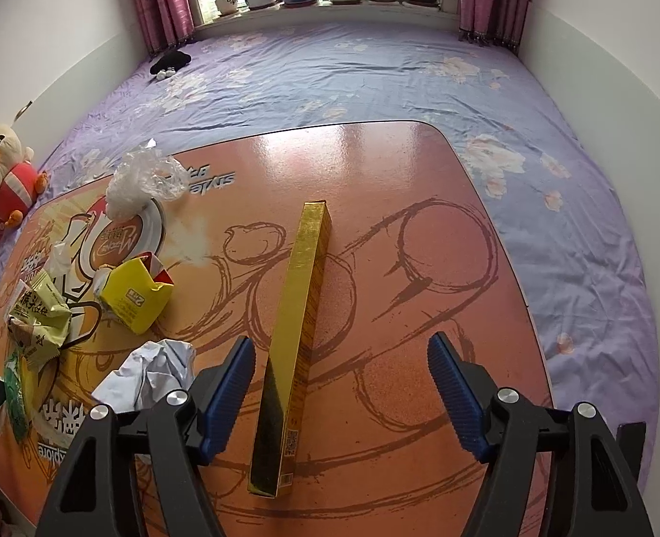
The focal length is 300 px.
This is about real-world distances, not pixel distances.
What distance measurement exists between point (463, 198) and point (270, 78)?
978mm

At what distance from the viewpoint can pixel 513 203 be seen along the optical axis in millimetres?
486

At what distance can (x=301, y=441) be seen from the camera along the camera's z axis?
0.382 ft

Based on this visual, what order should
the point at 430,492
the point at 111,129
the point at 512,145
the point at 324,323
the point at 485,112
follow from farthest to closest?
the point at 111,129
the point at 485,112
the point at 512,145
the point at 324,323
the point at 430,492

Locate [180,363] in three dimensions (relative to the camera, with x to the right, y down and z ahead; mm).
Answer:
(-68, 43, 116)

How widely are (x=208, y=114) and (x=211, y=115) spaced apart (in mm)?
26

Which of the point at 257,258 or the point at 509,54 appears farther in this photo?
the point at 509,54

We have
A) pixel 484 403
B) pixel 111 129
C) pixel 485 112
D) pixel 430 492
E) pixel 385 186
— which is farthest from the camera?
pixel 111 129

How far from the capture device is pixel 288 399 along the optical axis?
0.364ft

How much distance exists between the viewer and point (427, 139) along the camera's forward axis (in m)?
0.23

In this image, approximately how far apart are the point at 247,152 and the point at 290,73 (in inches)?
34.42

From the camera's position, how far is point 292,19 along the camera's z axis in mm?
1150

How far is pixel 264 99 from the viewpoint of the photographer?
787mm

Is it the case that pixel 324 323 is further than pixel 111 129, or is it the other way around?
pixel 111 129

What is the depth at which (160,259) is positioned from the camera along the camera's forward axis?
0.18 meters

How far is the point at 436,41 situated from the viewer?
97.7cm

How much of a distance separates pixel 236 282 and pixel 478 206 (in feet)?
0.54

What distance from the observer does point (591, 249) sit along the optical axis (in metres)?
0.40

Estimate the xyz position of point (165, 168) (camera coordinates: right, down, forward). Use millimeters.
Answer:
(-134, -79, 201)

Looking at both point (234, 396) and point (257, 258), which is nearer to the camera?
point (234, 396)

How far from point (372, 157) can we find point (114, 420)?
8.84 inches

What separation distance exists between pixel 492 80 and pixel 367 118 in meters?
0.57

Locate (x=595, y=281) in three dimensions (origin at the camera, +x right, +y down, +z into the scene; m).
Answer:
(0.472, 0.027, 0.368)
